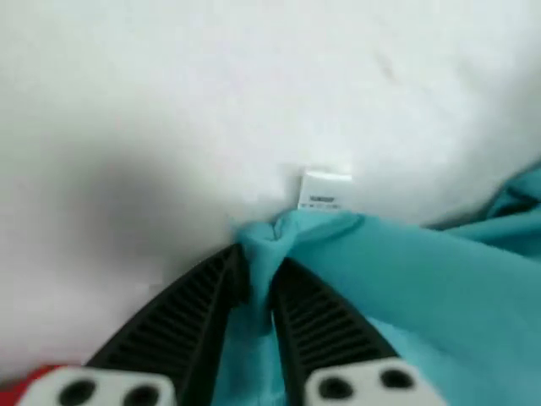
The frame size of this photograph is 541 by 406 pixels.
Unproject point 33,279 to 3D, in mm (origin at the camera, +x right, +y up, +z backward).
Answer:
(-84, -28, -135)

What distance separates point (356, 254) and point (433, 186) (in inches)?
1.32

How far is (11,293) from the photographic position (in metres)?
0.14

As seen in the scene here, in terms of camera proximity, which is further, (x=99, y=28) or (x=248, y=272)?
(x=248, y=272)

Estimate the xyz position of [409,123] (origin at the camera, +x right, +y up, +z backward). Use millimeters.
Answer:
(41, 23, -112)

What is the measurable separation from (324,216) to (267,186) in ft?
0.07

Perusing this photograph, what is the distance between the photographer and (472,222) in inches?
5.29

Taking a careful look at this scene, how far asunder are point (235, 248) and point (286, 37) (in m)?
0.07

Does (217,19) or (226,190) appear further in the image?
(226,190)

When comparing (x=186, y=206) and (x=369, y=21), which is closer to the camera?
(x=369, y=21)

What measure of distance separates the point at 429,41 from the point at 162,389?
4.01 inches

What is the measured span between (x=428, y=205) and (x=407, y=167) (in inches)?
0.71

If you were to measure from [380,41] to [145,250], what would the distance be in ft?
0.32

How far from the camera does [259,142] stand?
0.368 ft

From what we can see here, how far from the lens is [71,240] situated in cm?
12.7

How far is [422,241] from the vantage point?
0.12m

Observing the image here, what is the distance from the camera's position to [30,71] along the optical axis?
0.10m

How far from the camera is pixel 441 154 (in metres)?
0.12

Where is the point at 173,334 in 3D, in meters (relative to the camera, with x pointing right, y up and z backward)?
(-0.023, -0.031, -0.089)

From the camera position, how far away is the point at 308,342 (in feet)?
0.29

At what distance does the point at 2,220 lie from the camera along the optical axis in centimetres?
12.0
